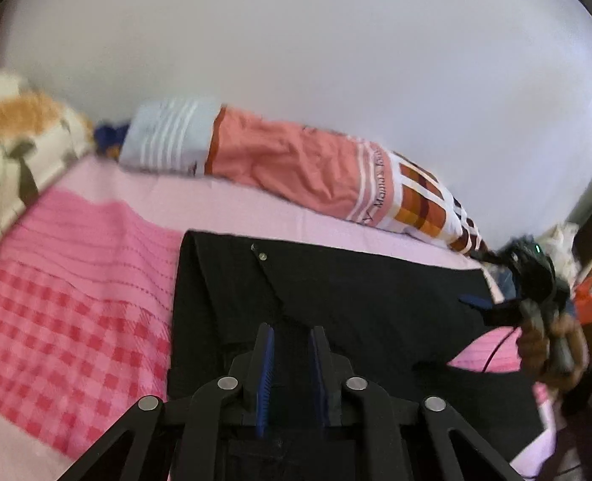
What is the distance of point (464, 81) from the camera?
46.2 cm

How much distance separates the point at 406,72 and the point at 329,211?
0.378m

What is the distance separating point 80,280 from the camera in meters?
0.196

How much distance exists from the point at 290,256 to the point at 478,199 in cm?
75.4

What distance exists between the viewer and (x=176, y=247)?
0.291 metres

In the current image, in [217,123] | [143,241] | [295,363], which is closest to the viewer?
[295,363]

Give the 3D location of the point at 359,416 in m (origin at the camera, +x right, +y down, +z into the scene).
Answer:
(0.018, 0.049, 0.060)

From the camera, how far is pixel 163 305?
0.223 meters

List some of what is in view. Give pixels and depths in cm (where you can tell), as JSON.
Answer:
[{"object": "bed", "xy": [56, 317]}, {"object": "pants", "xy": [373, 312], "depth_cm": 32.3}, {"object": "rolled blanket", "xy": [288, 165], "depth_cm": 43.5}]

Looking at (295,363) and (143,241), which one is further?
(143,241)

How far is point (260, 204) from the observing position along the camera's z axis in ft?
1.391

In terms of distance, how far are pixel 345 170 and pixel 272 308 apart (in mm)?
312

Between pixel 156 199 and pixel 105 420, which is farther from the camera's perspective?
pixel 156 199

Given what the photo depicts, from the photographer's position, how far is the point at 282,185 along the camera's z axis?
0.451 meters

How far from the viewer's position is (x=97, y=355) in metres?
0.158

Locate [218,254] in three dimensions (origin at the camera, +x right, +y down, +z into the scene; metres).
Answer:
(-0.086, 0.015, 0.279)

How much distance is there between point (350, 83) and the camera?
18.58 inches

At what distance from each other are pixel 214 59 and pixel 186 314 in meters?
0.468
